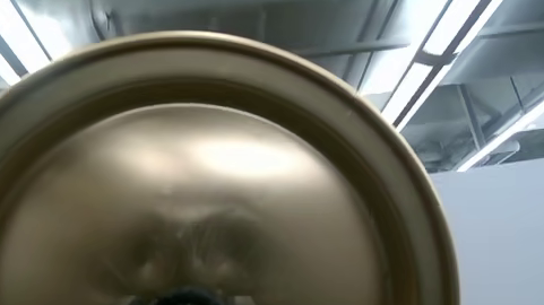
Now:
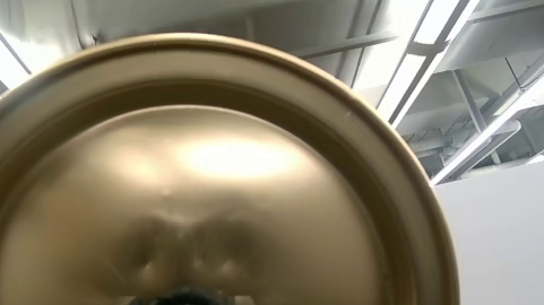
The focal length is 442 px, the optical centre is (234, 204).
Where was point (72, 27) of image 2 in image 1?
[87, 3]
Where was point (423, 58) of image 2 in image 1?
[430, 68]
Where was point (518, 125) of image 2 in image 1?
[517, 146]
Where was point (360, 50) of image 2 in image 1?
[368, 54]
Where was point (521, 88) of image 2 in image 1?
[524, 109]
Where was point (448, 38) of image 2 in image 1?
[456, 51]
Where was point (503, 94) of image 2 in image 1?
[506, 114]
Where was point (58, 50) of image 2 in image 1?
[70, 25]
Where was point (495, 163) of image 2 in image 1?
hidden
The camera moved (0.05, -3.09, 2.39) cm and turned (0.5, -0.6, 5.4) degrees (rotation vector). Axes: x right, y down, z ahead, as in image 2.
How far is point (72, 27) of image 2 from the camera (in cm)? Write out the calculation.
Same point in image 1: (87, 3)
Lens distortion: small
With the camera's turn undone = (87, 3) rotated by (-0.5, 0.6, -5.4) degrees = (75, 23)
Shift in y = 23 - 27 = -4 px, too small to triangulate
Depth: about 206.0 cm
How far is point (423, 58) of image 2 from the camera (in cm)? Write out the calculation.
Same point in image 1: (430, 68)
Lens distortion: small
With the camera's turn undone = (430, 68) rotated by (-0.5, 0.6, -5.4) degrees = (421, 54)
Shift in y = 54 - 58 = -4 px, too small to triangulate
Depth: about 254.6 cm
